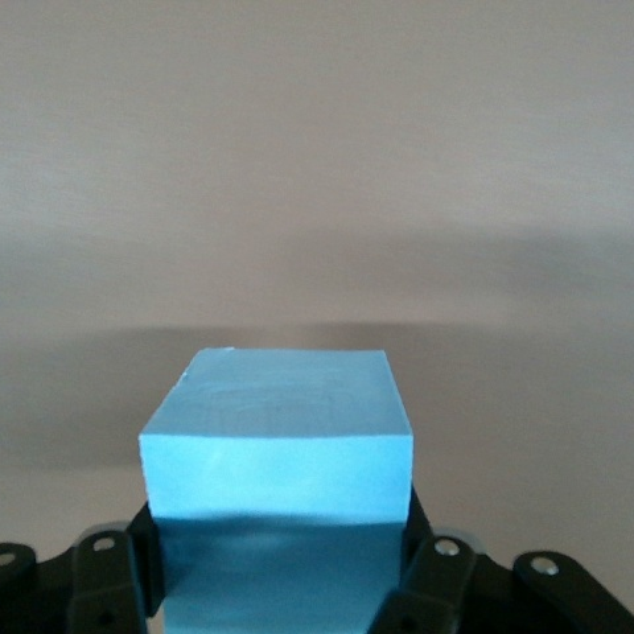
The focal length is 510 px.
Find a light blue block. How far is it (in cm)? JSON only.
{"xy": [278, 452], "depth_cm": 10.7}
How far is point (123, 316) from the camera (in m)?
0.24
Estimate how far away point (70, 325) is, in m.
0.24
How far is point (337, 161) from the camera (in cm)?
23.8
